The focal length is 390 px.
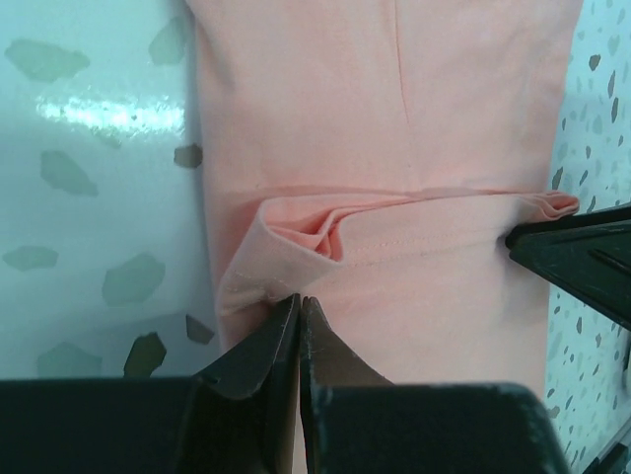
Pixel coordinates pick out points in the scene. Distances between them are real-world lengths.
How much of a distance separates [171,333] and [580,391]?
416 mm

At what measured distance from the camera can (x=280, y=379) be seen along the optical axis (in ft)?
0.249

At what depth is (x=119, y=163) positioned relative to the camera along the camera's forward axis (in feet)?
0.368

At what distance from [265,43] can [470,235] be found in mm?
138

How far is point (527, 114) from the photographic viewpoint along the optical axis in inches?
8.78

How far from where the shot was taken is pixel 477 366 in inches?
9.25

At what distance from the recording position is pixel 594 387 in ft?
1.323

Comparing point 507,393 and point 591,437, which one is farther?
point 591,437

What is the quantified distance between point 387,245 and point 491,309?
10.2 cm

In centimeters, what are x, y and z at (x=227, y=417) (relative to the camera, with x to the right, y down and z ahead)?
(-1.1, 2.0, 4.3)

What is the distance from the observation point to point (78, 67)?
10.3 centimetres

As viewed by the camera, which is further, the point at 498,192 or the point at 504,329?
the point at 504,329

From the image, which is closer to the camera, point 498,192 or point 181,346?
point 181,346

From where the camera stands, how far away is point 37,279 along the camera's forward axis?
0.105 m

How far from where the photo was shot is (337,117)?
0.151 meters

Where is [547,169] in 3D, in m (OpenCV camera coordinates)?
(0.143, -0.045, 0.241)

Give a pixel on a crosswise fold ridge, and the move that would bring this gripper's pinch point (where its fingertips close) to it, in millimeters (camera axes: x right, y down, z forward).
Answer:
[325,230], offset (10, -28, 4)

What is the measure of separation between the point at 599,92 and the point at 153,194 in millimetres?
336
